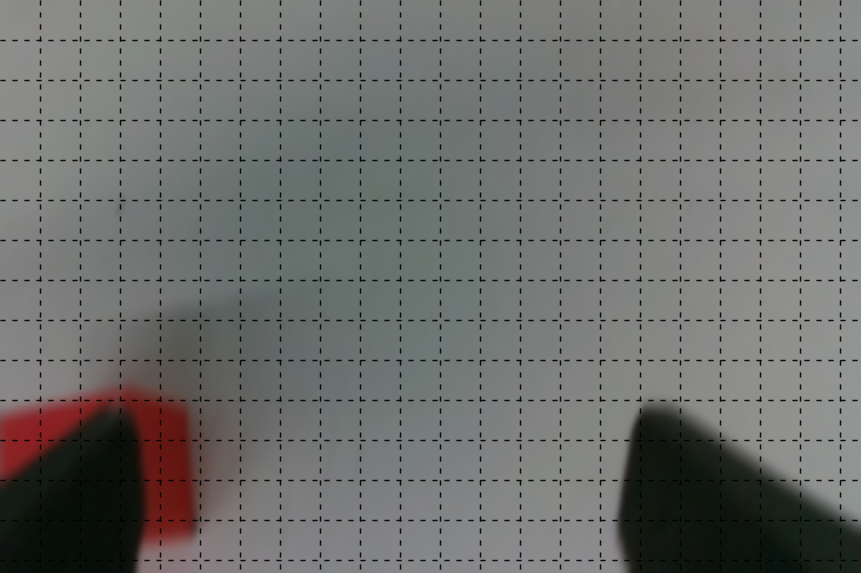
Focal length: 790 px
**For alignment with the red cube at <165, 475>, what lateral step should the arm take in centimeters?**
6.8 cm to the left

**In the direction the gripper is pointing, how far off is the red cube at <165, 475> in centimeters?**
about 14.2 cm

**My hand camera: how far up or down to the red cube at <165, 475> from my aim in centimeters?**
10.1 cm down

